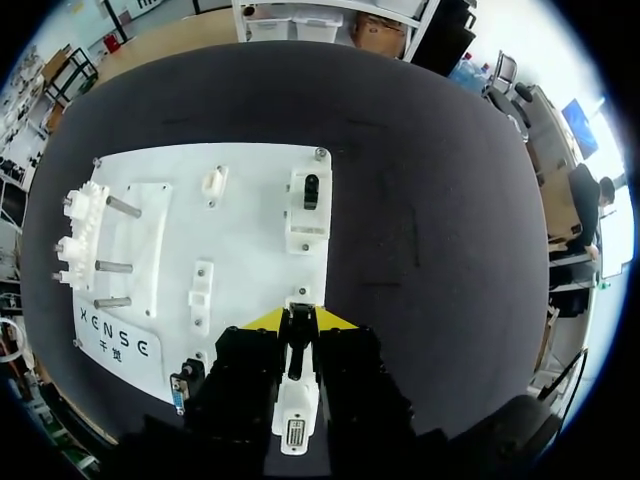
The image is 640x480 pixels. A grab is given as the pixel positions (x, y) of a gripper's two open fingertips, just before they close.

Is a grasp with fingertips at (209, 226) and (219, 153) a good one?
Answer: Yes

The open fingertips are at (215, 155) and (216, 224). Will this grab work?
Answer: Yes

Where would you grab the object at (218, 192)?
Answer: [[194, 187], [234, 187]]

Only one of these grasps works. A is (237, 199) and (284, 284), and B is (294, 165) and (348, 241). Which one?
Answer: B

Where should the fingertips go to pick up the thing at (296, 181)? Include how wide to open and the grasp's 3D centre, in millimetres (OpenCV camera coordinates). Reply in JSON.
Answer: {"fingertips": [[274, 199], [358, 202]], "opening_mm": 58, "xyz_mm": [6, -22, 144]}

